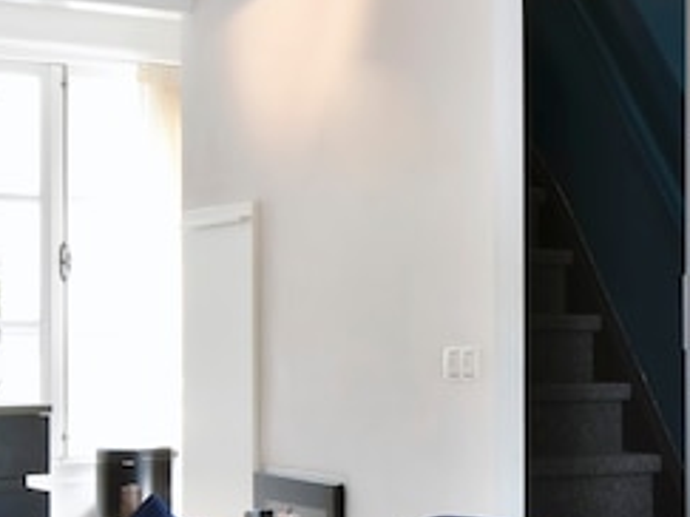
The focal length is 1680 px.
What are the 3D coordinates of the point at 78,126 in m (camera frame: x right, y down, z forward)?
(-1.40, -0.69, 8.77)

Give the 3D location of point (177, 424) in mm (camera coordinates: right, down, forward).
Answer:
(-914, 903, 9193)

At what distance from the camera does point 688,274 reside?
14.3 ft

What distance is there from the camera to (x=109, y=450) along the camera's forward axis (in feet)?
28.2

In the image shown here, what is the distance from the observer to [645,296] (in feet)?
21.3

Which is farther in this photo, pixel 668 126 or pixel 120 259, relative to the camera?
pixel 120 259

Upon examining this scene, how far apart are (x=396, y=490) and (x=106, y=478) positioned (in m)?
3.13

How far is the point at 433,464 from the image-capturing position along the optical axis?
5553mm

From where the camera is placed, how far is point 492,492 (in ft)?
17.3

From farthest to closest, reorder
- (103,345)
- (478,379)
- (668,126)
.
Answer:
(103,345), (668,126), (478,379)

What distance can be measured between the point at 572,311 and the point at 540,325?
590mm

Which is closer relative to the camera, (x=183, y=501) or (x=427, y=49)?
(x=427, y=49)

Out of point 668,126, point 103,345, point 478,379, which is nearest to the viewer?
point 478,379

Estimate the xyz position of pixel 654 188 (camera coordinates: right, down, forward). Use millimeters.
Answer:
(1205, -272, 6573)

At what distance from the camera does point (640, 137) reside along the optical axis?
21.6 ft

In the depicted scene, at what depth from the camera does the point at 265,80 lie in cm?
671

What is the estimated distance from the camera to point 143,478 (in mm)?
8551

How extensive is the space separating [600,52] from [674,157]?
50 cm

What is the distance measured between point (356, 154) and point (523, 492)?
1.42 m

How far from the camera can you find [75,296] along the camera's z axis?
8.77m

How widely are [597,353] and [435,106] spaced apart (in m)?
1.41

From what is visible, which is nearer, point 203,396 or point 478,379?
point 478,379

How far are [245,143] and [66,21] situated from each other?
1972 mm
